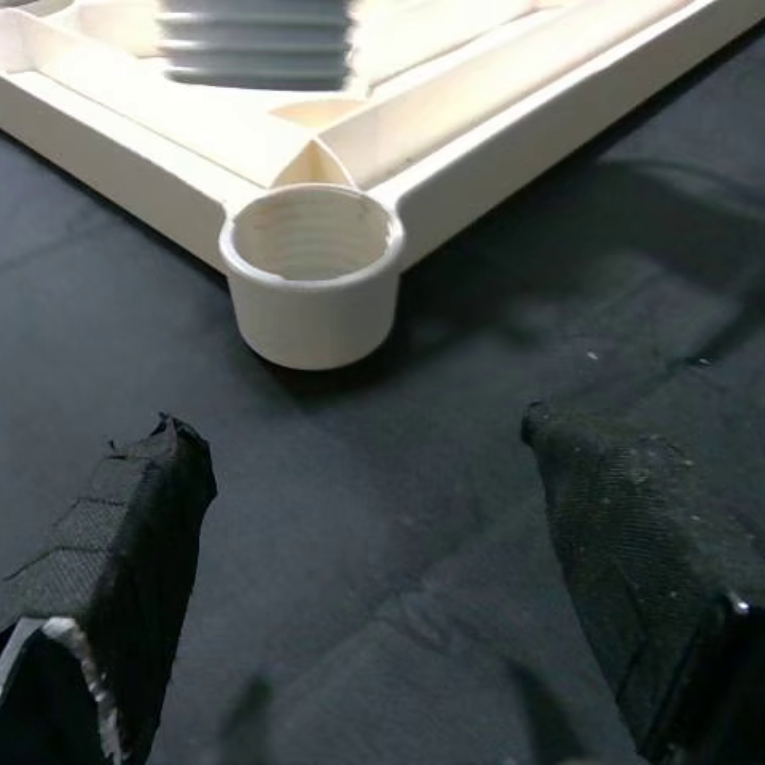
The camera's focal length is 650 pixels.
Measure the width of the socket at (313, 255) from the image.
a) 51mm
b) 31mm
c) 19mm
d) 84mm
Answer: a
